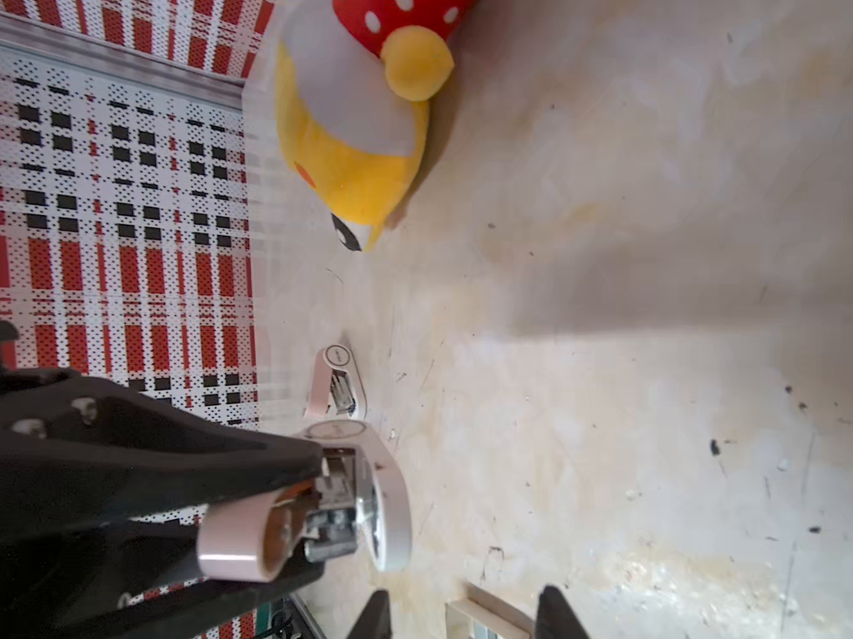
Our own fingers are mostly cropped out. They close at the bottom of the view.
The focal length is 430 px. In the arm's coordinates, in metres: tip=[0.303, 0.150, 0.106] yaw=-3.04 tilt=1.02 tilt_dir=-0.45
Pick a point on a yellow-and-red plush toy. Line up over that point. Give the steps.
Yellow-and-red plush toy: pixel (362, 130)
Spot straight below the gripper: (681, 522)
Offset right in the picture ≈ -0.133 m
Offset up in the picture ≈ 0.167 m
Picture right, in the arm's axes = (cos(yaw), sin(yaw)) = (cos(-3.04), sin(-3.04)) = (-0.995, -0.101)
Picture up, in the arm's axes = (-sin(yaw), cos(yaw)) = (0.101, -0.995)
Move = offset right * picture right + offset up * picture up = -0.133 * (-0.995, -0.101) + 0.167 * (0.101, -0.995) = (0.149, -0.153) m
New position = tip + move = (0.303, 0.150) + (0.149, -0.153) = (0.452, -0.003) m
Distance to move = sqrt(0.149^2 + (-0.153)^2) = 0.214 m
Lined up already (within 0.02 m)? 0.214 >= 0.02, so no
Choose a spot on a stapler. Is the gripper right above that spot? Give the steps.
Stapler: pixel (241, 539)
Spot straight below the gripper: (681, 522)
Offset right in the picture ≈ -0.039 m
Offset up in the picture ≈ 0.013 m, ignoring height (the point only appears below the landing spot because of the viewpoint)
Picture right, in the arm's axes = (cos(yaw), sin(yaw)) = (cos(-3.04), sin(-3.04)) = (-0.995, -0.101)
Picture up, in the arm's axes = (-sin(yaw), cos(yaw)) = (0.101, -0.995)
Move = offset right * picture right + offset up * picture up = -0.039 * (-0.995, -0.101) + 0.013 * (0.101, -0.995) = (0.040, -0.009) m
New position = tip + move = (0.303, 0.150) + (0.040, -0.009) = (0.343, 0.141) m
Distance to move = sqrt(0.040^2 + (-0.009)^2) = 0.041 m
Lined up (within 0.02 m)? 0.041 >= 0.02, so no
